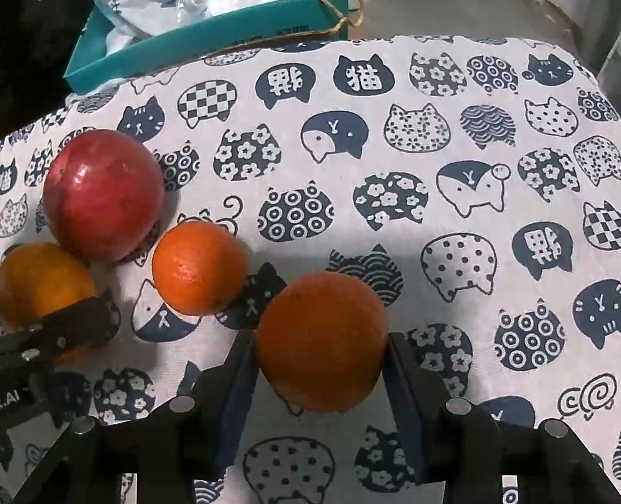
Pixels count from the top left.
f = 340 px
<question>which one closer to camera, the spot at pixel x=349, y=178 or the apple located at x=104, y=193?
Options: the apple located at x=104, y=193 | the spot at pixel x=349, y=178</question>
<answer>the apple located at x=104, y=193</answer>
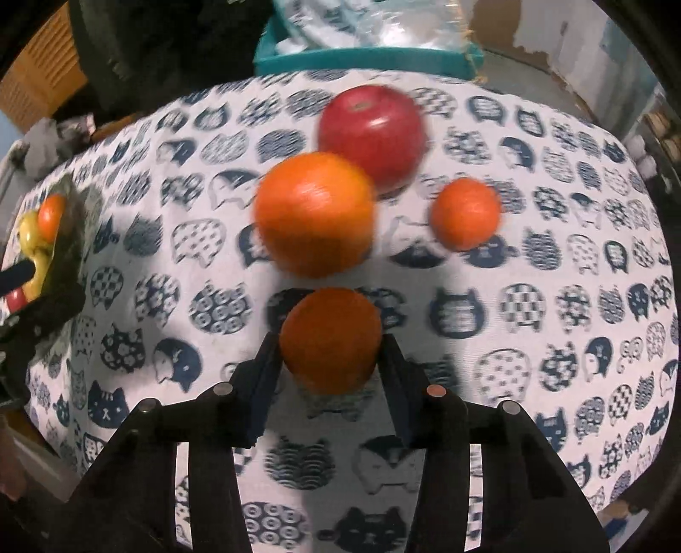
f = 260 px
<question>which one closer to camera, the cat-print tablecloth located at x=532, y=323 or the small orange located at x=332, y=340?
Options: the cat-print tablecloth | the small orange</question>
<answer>the small orange</answer>
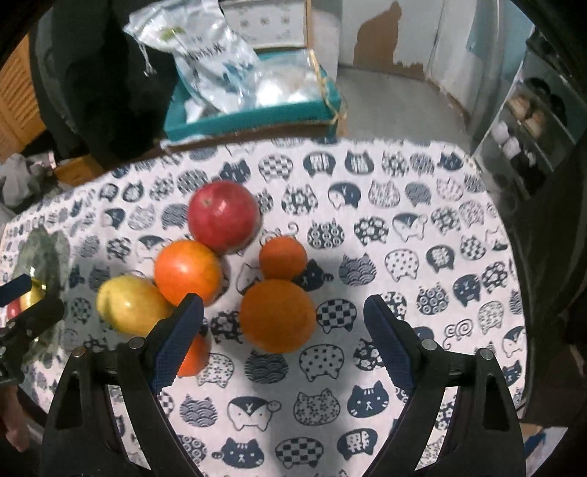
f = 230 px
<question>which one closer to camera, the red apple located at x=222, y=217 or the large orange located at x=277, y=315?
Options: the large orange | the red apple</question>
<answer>the large orange</answer>
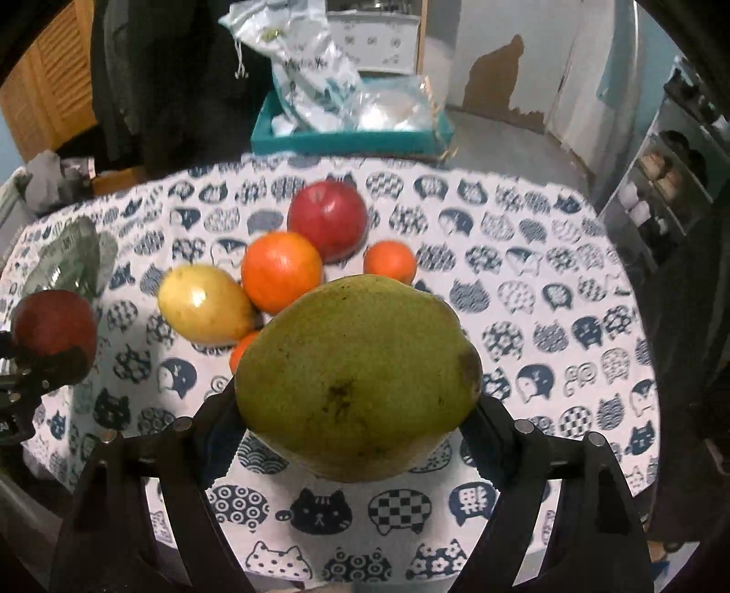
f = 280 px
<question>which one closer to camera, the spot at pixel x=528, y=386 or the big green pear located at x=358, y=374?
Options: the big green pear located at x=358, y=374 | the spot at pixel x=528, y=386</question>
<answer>the big green pear located at x=358, y=374</answer>
